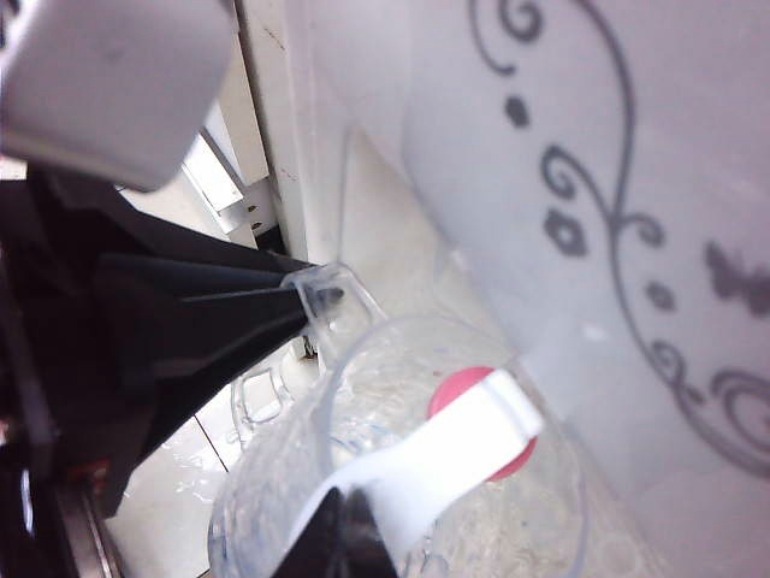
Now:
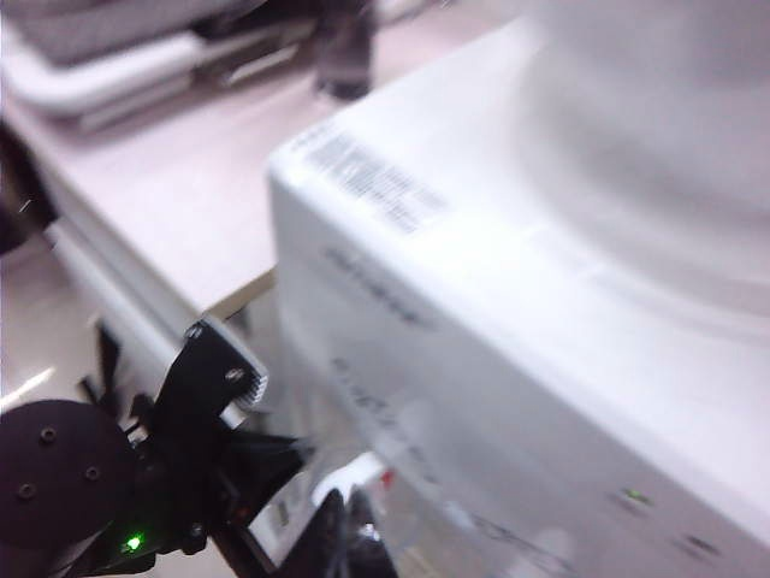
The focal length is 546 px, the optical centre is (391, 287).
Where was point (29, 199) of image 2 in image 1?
out of view
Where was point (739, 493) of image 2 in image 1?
out of view
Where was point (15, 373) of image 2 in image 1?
out of view
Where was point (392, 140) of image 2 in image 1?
out of view
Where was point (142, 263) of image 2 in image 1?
out of view
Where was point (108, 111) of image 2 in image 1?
out of view
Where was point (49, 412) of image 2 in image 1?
moved
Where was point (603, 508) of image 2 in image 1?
out of view
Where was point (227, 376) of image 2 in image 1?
moved
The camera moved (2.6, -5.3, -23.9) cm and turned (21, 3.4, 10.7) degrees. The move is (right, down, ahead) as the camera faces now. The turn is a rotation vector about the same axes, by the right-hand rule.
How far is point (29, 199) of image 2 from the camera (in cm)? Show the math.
Same point in image 1: out of view, so can't triangulate
Depth by eye ≈ 142.0 cm
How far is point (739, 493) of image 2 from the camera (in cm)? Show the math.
Same point in image 1: out of view, so can't triangulate
Depth by eye ≈ 16.3 cm
